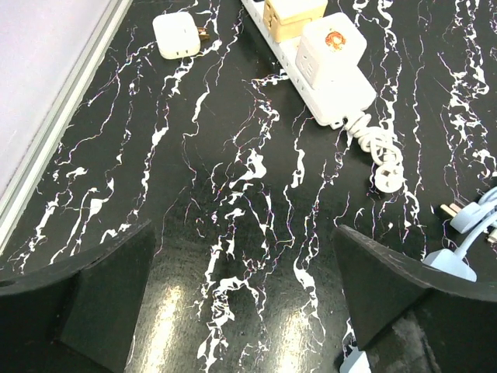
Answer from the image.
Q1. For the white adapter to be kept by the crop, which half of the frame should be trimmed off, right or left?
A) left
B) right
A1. A

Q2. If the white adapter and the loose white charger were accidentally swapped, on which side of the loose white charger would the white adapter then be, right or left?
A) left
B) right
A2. A

